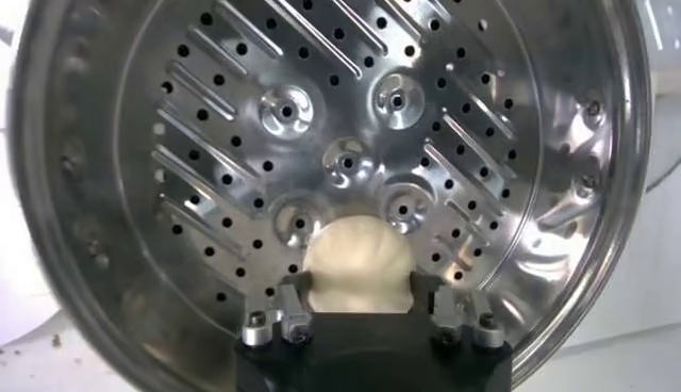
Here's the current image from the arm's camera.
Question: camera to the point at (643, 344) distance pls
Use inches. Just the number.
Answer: 18.1

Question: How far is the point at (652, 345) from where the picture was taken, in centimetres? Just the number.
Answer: 45.6

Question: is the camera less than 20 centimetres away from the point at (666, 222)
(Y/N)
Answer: N

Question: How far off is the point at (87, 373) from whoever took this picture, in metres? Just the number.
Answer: 0.376

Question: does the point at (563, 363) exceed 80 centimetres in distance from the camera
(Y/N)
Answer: N

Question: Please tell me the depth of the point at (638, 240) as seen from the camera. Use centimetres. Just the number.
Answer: 46.6

